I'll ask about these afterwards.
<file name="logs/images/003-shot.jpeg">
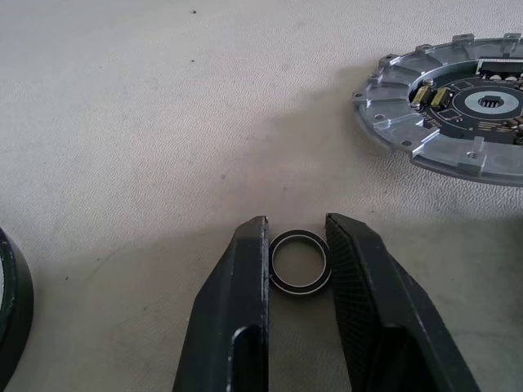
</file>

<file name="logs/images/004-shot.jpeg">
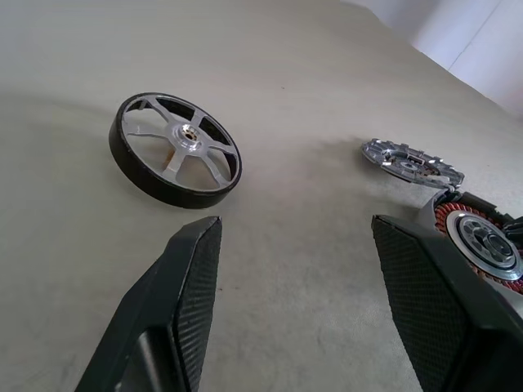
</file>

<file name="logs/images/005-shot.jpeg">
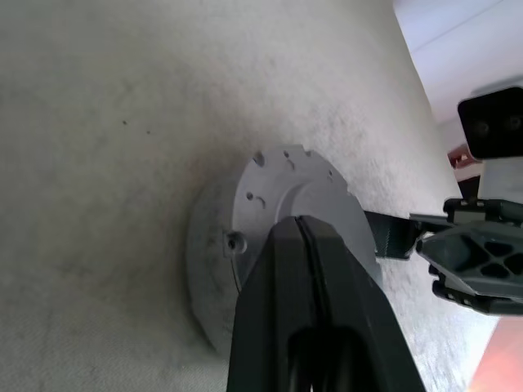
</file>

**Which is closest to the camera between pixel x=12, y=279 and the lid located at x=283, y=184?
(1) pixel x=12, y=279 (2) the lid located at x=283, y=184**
(1)

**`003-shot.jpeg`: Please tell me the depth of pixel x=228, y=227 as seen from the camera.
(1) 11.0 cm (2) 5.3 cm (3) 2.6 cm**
(1)

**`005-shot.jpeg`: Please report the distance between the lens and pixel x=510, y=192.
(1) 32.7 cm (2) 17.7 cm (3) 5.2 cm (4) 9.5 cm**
(2)

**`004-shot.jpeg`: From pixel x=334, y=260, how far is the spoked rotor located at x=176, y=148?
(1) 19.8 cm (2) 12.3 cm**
(2)

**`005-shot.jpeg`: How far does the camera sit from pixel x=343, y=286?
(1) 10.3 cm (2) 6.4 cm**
(2)

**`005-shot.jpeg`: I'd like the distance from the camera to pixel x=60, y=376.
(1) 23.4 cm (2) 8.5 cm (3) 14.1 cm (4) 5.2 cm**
(2)

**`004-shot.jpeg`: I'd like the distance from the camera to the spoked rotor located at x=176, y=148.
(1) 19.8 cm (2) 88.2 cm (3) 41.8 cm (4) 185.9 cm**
(1)

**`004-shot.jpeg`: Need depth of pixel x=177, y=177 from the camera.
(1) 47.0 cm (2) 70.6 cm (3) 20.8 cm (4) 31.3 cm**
(3)

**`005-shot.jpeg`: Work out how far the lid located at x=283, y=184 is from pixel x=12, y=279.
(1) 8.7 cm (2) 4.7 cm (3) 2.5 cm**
(1)

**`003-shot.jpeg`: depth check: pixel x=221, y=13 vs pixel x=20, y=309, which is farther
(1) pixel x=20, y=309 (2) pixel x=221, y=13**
(2)

